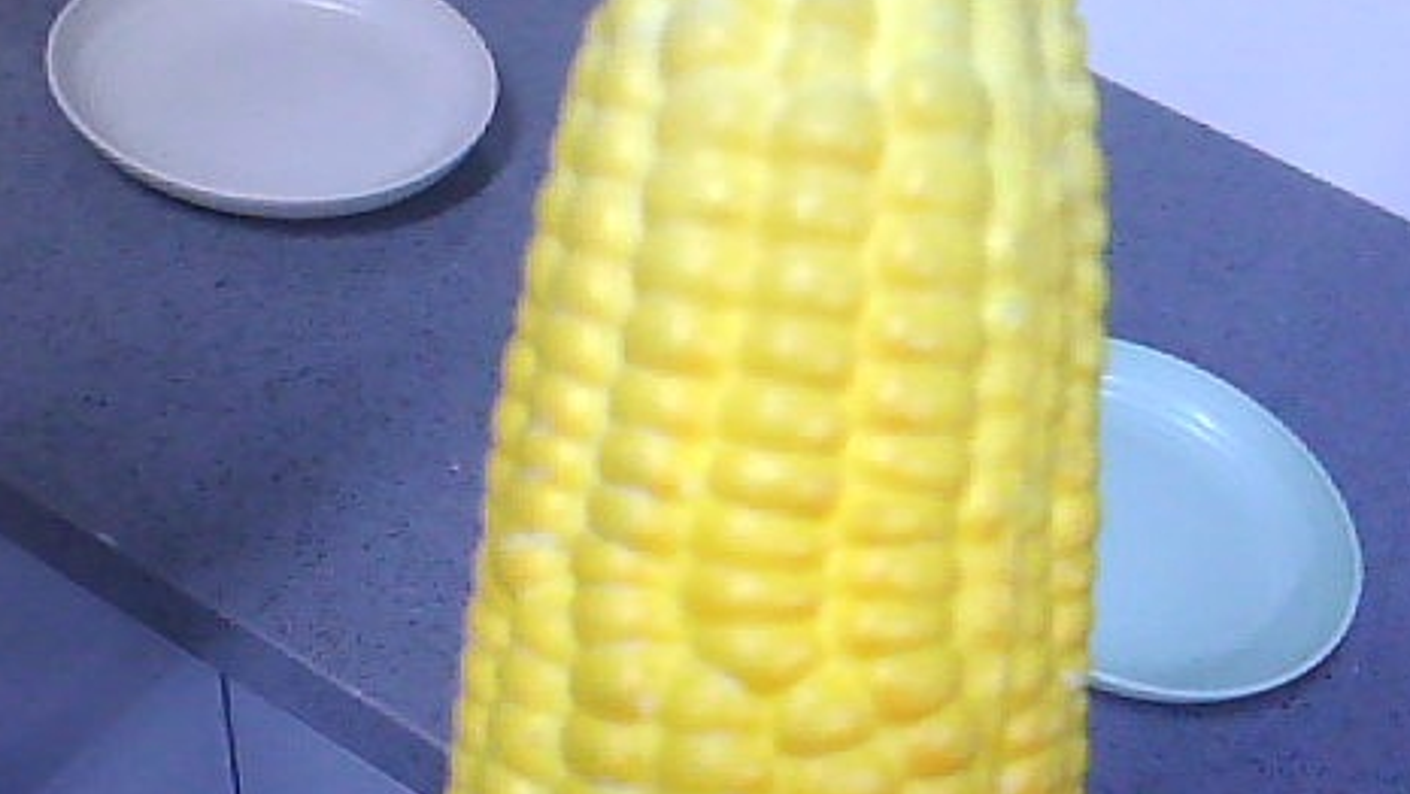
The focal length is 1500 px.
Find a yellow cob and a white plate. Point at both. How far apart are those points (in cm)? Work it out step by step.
Yellow cob: pixel (771, 753), depth ≈ 9.3 cm
White plate: pixel (253, 77), depth ≈ 75.0 cm
Offset across the image ≈ 37.5 cm
Depth offset = 75.0 − 9.3 = 65.7 cm
Straight-line distance = √(offset across the image² + depth offset²) = √(37.5² + 65.7²) = 75.6 cm
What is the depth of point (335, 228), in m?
0.703
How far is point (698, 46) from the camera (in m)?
0.090
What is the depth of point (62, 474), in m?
0.602
